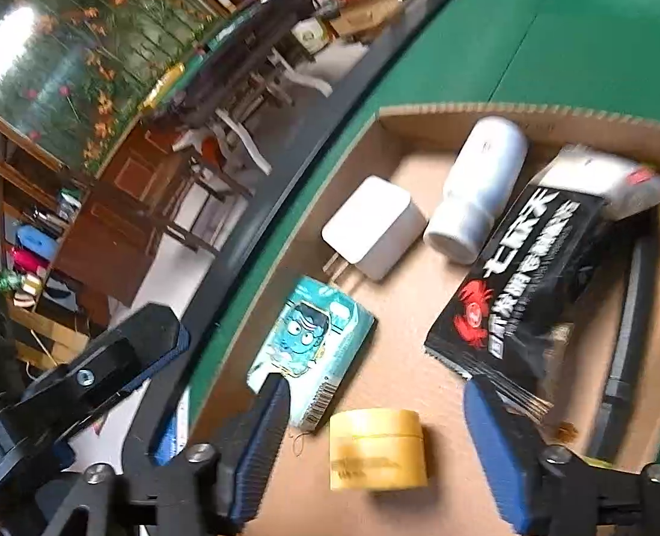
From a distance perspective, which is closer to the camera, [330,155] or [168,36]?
[330,155]

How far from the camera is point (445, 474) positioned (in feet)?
0.44

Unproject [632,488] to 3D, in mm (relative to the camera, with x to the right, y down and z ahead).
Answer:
(67, 50, 51)

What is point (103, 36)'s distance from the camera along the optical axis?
6.431 ft

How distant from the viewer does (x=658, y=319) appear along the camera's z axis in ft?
0.34

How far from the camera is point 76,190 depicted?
7.123 feet

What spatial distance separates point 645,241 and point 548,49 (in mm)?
196

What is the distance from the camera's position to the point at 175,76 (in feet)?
5.54

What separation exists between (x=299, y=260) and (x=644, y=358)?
0.19m

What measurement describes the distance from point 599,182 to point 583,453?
10.4cm

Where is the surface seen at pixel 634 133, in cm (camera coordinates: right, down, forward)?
(13.3, -6.3, 11.5)

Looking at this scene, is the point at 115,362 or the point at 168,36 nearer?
the point at 115,362

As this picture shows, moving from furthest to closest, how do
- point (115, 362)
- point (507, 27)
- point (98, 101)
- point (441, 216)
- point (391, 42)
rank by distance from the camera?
point (98, 101) → point (391, 42) → point (507, 27) → point (441, 216) → point (115, 362)

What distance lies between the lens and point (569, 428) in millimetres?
112

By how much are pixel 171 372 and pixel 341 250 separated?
0.20 meters

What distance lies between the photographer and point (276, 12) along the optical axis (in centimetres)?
135.4

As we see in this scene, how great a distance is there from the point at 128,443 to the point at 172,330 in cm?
29.4

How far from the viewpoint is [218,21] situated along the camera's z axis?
248.9 cm

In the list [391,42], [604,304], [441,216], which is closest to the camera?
[604,304]

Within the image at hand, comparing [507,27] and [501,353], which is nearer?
[501,353]

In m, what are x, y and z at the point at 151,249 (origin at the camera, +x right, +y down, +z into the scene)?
(-1.374, -0.154, 2.596)

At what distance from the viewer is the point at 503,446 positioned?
74 mm

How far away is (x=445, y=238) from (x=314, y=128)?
230 millimetres
